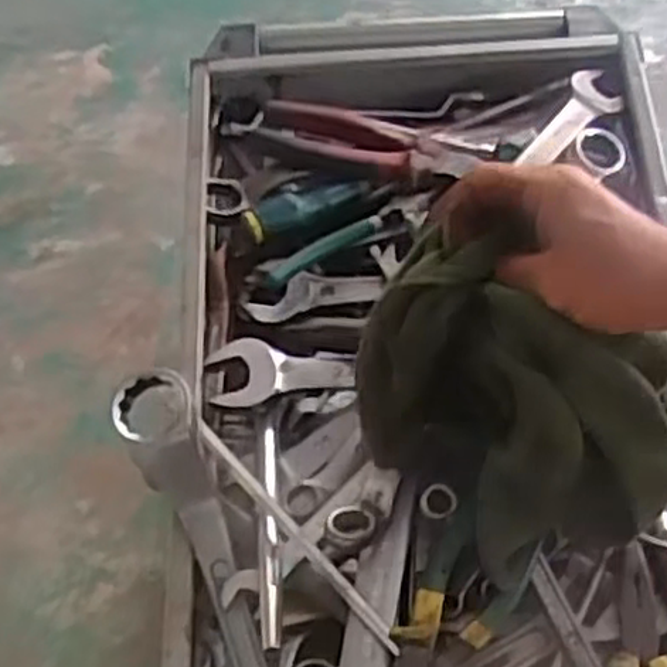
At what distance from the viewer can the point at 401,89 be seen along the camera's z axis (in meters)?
0.786

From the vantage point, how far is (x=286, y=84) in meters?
0.776

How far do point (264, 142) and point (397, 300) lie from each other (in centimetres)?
25.5

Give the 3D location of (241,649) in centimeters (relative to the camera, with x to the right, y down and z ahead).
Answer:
(-5.3, 18.1, 53.4)

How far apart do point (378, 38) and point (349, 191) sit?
0.162 meters

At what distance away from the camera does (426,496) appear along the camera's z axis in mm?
523

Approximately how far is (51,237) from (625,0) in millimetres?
1199

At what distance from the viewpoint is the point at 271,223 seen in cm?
70.6

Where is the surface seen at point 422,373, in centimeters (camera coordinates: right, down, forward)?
(4.6, 2.1, 48.4)

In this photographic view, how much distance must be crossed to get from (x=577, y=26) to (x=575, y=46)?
2.7cm

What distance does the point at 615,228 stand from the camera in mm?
426

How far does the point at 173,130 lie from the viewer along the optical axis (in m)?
1.792

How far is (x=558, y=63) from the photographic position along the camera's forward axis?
76.6 centimetres

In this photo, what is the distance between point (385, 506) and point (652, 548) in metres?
0.160

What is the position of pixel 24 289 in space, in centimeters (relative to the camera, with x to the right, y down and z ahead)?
(-49.5, -6.1, 167.0)

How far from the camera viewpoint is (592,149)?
0.694m

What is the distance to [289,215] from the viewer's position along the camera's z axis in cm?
70.5
